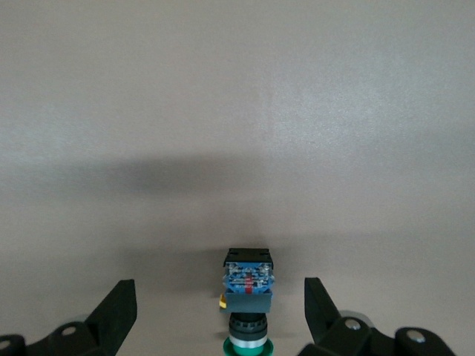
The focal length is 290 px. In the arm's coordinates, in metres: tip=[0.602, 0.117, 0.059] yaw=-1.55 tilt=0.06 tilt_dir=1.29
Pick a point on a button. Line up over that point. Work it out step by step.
Button: at (249, 297)
Where the gripper would land: (226, 258)
Gap right in the image ≈ 0.017 m
Gap up in the image ≈ -0.023 m
Image right, in the arm's axes = (cos(yaw), sin(yaw)) = (cos(-1.55), sin(-1.55)) = (0.021, -1.000)
Image up, in the arm's axes = (-sin(yaw), cos(yaw)) = (1.000, 0.021)
Move = gap right × image right + gap up × image up = 0.017 × (0.021, -1.000) + (-0.023) × (1.000, 0.021) = (-0.023, -0.017) m
Target = tip + move = (0.602, 0.117) + (-0.023, -0.017) = (0.579, 0.100) m
Length of the move = √((-0.023)² + (-0.017)²) = 0.029 m
Already lined up (within 0.02 m)? 0.029 ≥ 0.02, so no
